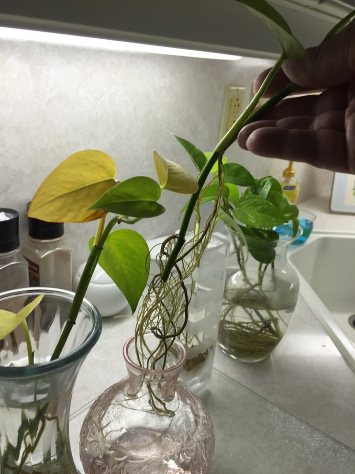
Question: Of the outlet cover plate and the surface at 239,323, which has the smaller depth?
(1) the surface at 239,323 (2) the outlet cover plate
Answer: 1

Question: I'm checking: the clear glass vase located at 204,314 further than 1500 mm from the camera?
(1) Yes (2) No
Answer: 2

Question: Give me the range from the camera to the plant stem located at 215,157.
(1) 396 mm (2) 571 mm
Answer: 2

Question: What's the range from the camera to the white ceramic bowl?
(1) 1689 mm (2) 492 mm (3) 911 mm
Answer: 3

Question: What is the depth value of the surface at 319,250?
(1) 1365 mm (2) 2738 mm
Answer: 1

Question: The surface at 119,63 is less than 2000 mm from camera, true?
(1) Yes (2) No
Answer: 1

